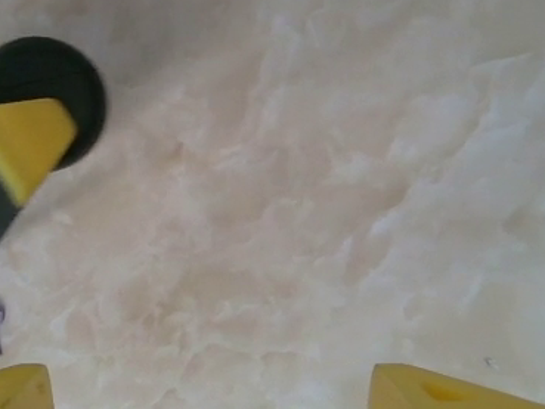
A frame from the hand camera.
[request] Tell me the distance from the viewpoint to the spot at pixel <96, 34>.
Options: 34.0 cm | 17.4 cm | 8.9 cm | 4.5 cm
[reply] 34.0 cm
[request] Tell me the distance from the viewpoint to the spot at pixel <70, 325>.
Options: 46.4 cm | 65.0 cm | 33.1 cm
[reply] 33.1 cm
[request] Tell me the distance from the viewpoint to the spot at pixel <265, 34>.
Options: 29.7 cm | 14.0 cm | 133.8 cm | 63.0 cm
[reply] 29.7 cm
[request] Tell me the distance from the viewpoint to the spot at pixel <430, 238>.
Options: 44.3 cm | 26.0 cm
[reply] 26.0 cm
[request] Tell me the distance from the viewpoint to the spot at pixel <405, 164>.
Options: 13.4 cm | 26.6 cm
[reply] 26.6 cm
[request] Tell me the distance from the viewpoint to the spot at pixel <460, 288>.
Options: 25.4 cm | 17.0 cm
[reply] 25.4 cm
